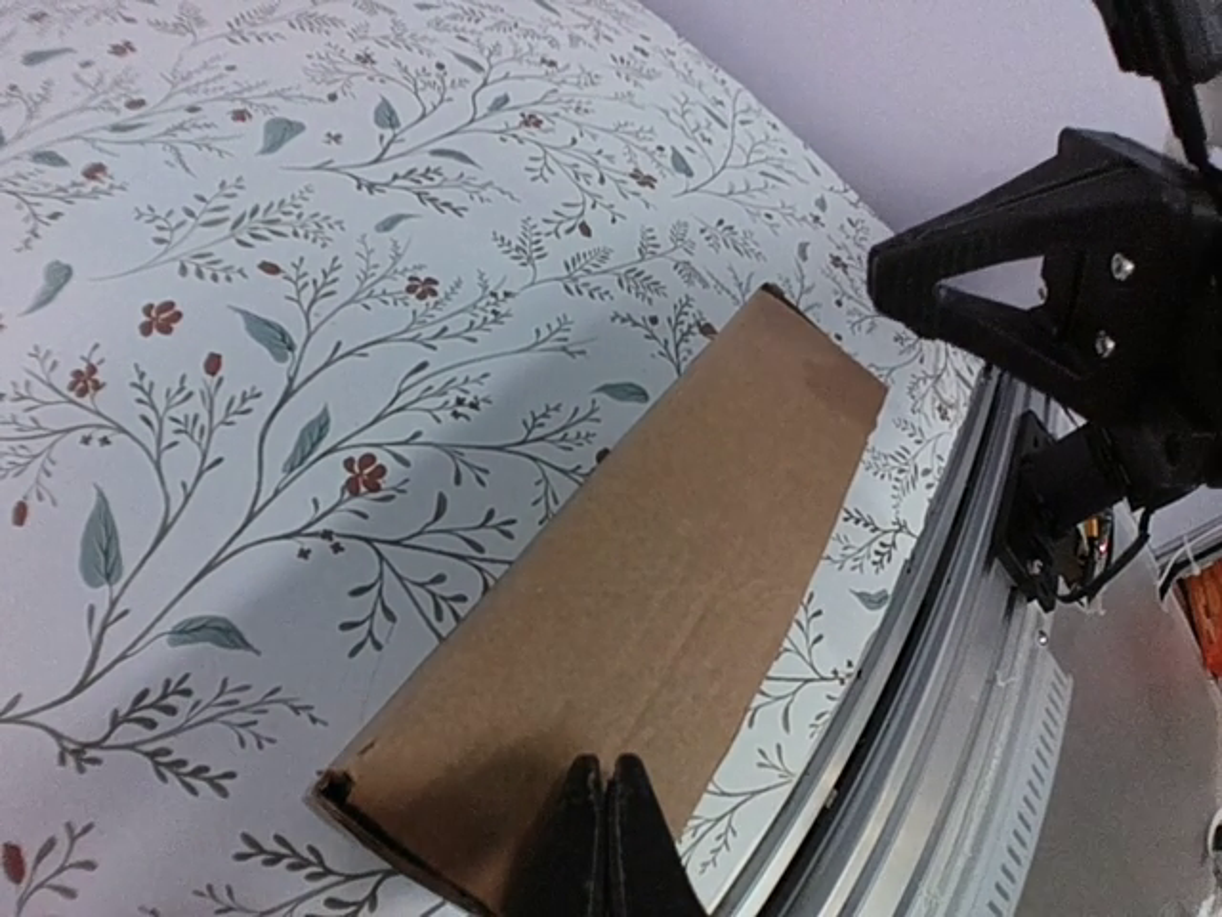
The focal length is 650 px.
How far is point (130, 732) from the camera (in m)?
0.13
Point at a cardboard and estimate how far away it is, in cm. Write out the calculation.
Pixel: (631, 635)
Edge pixels: (535, 537), (742, 721)
Span in pixels = sqrt((742 - 535)^2 + (721 - 537)^2) = 277 px
True span ≈ 5.2 cm
Distance = focal length * true span / span in pixels = 650 * 5.2 / 277 = 12.2 cm
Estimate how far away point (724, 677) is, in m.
0.12
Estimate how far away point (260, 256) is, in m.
0.22
